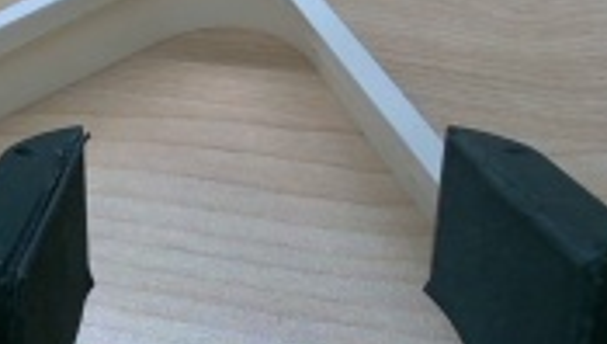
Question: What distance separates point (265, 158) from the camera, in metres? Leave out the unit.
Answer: 0.19

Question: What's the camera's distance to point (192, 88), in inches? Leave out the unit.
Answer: 8

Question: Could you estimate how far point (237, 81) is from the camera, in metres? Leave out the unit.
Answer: 0.20

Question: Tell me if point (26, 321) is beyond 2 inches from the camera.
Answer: yep

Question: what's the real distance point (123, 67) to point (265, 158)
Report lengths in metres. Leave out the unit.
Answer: 0.06

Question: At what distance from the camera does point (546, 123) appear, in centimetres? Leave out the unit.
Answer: 18

